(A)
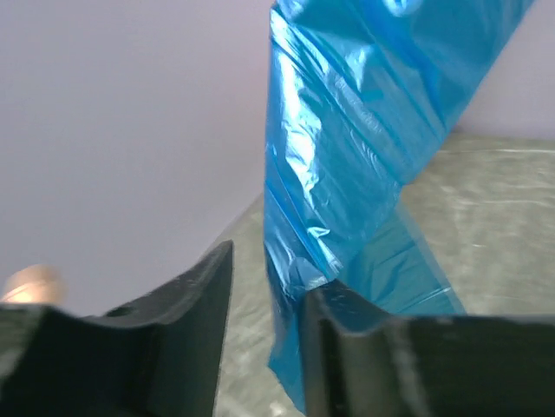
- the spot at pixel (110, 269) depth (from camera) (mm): 575
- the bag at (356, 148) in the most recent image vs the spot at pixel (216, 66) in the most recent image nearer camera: bag at (356, 148) in the most recent image
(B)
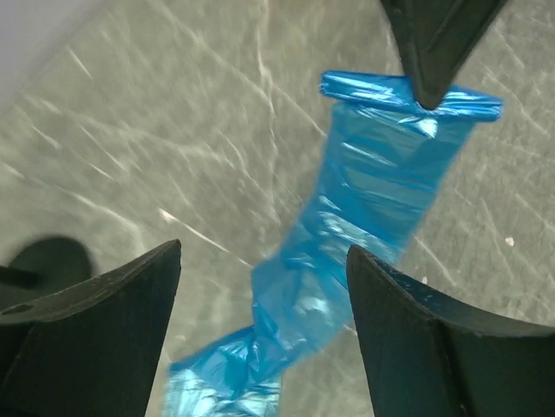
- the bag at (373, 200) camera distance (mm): 248
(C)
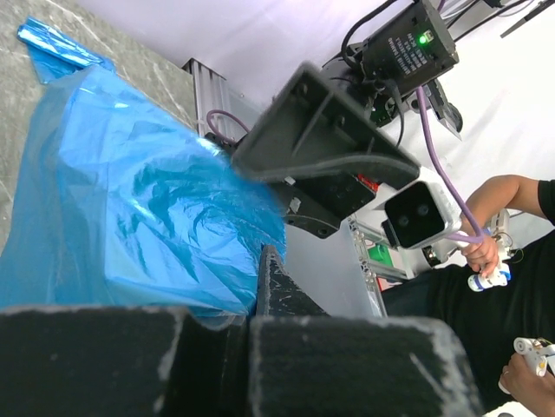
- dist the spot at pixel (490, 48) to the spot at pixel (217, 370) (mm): 872
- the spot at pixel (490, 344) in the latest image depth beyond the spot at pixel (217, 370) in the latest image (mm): 775
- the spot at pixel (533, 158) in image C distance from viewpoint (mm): 1064
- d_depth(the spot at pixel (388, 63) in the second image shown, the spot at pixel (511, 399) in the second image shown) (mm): 404
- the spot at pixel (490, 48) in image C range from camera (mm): 701
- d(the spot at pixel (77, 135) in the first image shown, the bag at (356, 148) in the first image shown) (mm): 498
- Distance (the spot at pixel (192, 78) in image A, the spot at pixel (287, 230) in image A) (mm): 567
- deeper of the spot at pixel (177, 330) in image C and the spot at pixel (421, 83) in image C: spot at pixel (421, 83) in image C
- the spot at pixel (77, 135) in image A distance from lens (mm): 489
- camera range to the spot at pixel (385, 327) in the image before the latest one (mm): 98
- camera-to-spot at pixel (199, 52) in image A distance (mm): 598
